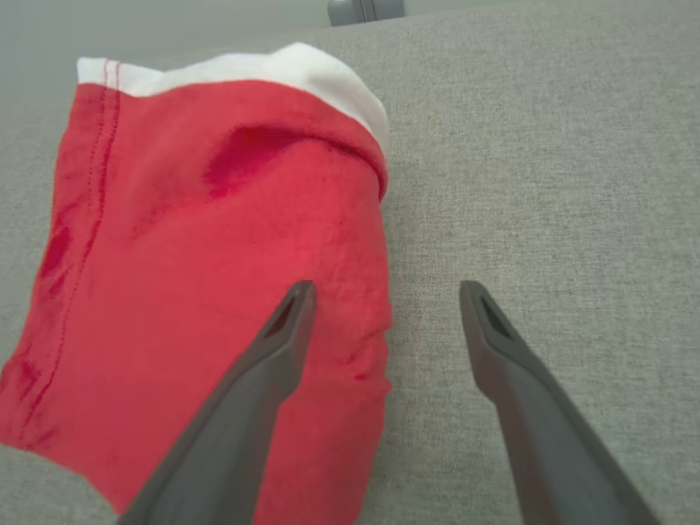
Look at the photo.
1. The garment located at (198,277) closer than 11 inches to the lens? (yes/no)
Yes.
2. Camera-to-pixel (490,283) range? Round it.
6 inches.
3. Not the pixel distance, the real one: how far is the garment located at (198,277) from pixel (531,429)? Round it.
4 inches.
4. Pixel (281,154) closer than pixel (418,299)? (yes/no)
Yes.
